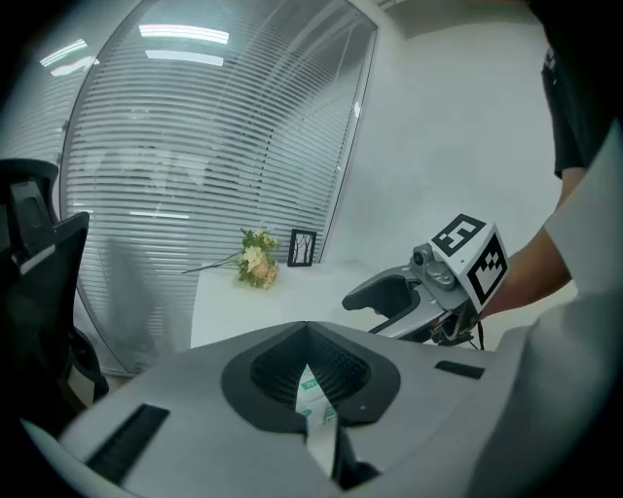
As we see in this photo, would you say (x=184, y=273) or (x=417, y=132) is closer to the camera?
(x=184, y=273)

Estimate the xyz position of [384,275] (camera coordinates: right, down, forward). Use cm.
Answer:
(10.6, 3.8, 19.6)

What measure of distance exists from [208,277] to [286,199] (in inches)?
15.27

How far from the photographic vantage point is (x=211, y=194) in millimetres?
404

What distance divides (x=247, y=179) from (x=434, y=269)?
1.776 ft

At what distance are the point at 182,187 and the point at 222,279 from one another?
1.028 ft

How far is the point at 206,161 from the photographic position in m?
0.36

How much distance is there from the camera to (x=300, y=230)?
58.5 centimetres

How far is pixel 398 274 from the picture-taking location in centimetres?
18.6

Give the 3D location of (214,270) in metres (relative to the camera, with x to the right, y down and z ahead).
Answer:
(-0.301, 0.067, 0.408)

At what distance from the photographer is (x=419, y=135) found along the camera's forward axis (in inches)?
21.39

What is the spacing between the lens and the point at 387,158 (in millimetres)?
687

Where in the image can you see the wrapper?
(311,394)

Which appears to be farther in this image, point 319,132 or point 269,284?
point 319,132

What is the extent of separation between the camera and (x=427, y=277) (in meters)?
0.14

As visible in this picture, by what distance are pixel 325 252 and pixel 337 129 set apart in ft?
1.90

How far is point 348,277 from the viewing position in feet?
2.01

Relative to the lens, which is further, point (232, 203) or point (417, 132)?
point (417, 132)
